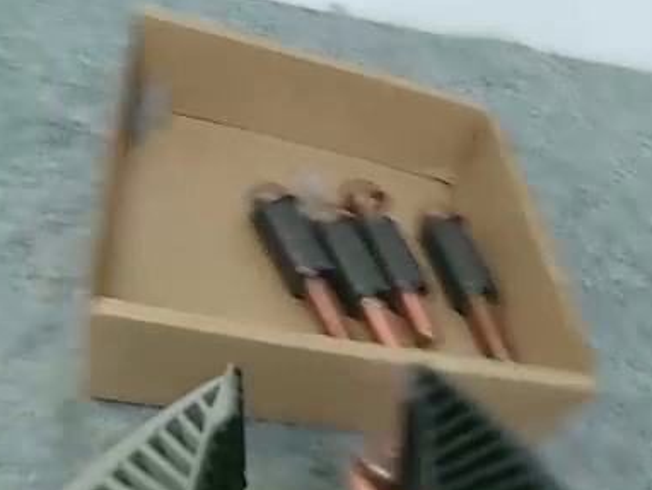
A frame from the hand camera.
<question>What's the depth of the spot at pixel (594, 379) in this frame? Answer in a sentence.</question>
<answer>From the lens, the spot at pixel (594, 379) is about 22.9 cm away.</answer>
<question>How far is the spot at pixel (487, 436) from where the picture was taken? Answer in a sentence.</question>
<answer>Along the camera's viewing axis, the spot at pixel (487, 436) is 10.7 cm out.</answer>
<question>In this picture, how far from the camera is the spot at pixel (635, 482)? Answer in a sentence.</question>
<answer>Seen from the camera, the spot at pixel (635, 482) lies at a depth of 25.6 cm.</answer>
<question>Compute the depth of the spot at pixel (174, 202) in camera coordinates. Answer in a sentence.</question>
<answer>The depth of the spot at pixel (174, 202) is 29.2 cm.</answer>
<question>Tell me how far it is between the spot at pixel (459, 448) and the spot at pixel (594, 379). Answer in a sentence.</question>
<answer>The spot at pixel (594, 379) lies at a distance from the spot at pixel (459, 448) of about 14.0 cm.</answer>
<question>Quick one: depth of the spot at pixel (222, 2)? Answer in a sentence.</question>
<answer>Looking through the camera, the spot at pixel (222, 2) is about 43.7 cm away.</answer>
